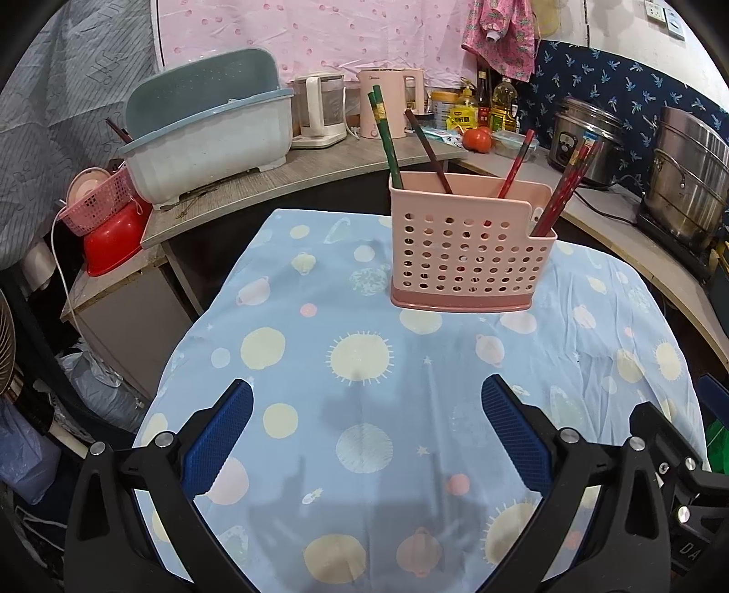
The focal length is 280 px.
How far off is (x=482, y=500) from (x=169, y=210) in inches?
27.17

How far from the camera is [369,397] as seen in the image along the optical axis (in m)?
0.251

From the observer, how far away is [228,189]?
51.1cm

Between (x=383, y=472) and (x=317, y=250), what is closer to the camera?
(x=383, y=472)

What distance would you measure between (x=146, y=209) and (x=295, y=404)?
652 millimetres

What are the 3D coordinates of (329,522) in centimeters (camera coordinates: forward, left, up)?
(16.7, 2.8, -17.8)

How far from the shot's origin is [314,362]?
0.281 m

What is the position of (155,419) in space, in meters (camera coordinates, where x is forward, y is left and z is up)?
(0.222, 0.230, -0.134)

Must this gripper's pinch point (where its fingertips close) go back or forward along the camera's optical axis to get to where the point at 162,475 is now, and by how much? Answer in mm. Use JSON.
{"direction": "back", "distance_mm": 87}

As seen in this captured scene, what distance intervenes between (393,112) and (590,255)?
65.2 centimetres

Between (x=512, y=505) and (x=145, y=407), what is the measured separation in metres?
0.969

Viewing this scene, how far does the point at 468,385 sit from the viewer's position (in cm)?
25.3

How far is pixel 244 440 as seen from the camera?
21.7cm

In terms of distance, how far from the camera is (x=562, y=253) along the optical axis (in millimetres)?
371

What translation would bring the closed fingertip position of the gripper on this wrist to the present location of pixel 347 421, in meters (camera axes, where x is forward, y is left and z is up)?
(0.104, 0.016, -0.077)

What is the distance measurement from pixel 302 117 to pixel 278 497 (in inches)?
33.67

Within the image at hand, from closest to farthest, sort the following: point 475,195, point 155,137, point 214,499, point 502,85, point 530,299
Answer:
point 214,499
point 475,195
point 530,299
point 155,137
point 502,85

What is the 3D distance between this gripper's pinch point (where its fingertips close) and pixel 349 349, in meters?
0.164

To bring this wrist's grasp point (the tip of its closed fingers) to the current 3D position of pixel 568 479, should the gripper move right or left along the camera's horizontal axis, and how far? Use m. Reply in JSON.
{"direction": "right", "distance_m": 0.050}

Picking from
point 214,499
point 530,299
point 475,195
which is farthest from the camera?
point 530,299

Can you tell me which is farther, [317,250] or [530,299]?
[317,250]

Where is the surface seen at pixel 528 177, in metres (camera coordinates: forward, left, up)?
(0.611, -0.438, 0.318)

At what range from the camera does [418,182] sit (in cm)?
28.7

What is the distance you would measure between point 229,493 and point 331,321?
0.706 feet

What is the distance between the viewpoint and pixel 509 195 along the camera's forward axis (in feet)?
0.919

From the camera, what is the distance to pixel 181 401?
0.241 m

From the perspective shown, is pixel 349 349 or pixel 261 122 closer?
pixel 349 349
